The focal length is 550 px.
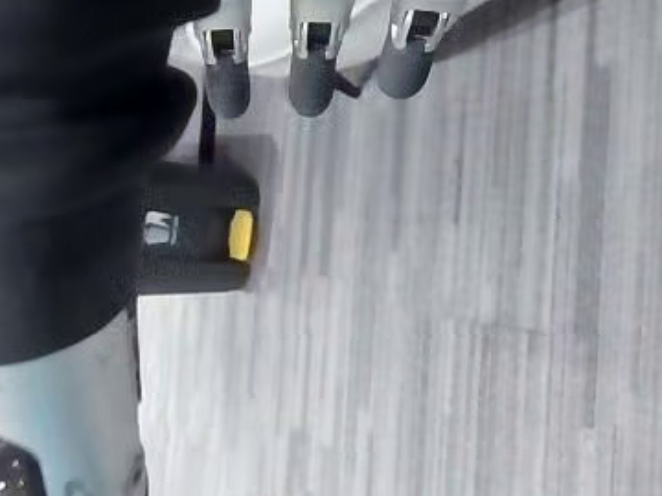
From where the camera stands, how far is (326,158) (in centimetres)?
114.7

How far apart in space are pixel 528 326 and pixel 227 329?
83.8 cm

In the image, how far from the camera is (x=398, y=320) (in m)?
0.96

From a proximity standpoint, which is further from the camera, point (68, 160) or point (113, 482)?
point (113, 482)

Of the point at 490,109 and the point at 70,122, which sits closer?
the point at 70,122

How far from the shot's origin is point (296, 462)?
1.15m

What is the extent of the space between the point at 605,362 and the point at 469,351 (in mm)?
186

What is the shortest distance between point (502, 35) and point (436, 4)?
2.538 ft

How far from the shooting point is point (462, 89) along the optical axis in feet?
2.90

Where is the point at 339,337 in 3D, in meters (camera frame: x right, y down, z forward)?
(0.011, 0.166, 1.079)

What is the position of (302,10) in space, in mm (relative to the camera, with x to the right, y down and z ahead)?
(-7, -62, 140)

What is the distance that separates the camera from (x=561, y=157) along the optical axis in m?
0.76

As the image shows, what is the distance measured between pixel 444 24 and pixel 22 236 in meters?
0.13

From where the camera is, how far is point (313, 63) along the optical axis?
0.530 ft

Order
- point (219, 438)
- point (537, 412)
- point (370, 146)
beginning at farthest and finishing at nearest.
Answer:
1. point (219, 438)
2. point (370, 146)
3. point (537, 412)

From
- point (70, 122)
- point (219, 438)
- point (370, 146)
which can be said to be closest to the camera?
point (70, 122)

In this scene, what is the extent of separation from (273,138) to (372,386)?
62.9 cm

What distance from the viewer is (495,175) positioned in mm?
833

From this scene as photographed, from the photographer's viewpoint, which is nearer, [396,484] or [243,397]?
[396,484]

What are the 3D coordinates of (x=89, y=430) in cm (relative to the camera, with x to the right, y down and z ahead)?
(-2.8, 2.1, 6.1)

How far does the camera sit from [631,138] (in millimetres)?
695

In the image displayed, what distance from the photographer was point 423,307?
92.0cm

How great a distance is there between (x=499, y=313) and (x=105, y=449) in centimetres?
79.7
